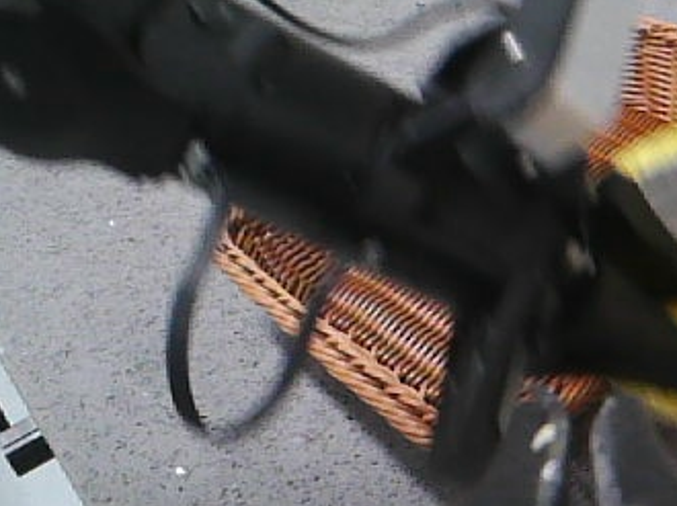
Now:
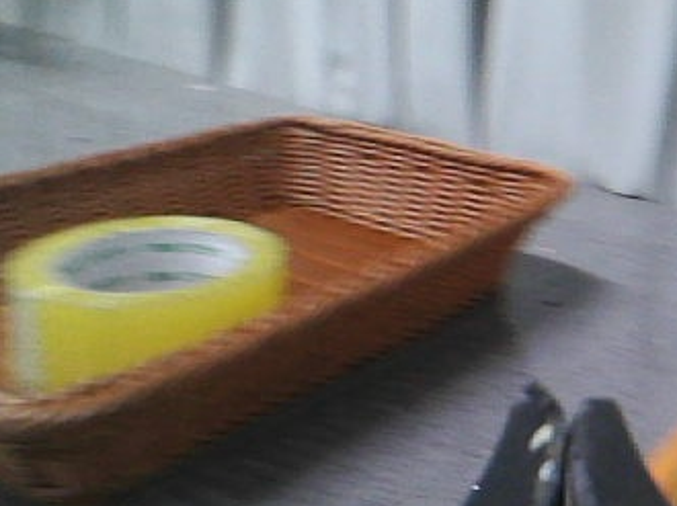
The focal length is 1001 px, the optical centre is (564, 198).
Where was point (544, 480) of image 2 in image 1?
on the gripper
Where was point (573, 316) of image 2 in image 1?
out of view
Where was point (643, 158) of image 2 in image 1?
out of view
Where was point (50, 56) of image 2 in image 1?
out of view
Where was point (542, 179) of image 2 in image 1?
out of view
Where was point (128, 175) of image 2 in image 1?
hidden
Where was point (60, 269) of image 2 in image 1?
hidden
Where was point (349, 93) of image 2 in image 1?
out of view
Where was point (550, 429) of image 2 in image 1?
on the gripper
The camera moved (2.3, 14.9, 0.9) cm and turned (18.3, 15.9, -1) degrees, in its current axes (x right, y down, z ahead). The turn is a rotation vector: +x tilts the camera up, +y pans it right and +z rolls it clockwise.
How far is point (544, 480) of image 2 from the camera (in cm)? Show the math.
Match in image 1: it moves with the camera, so can't triangulate
Depth by eye ≈ 9.3 cm
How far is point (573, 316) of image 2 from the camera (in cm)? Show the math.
Match in image 1: out of view, so can't triangulate
Depth by eye ≈ 55.6 cm
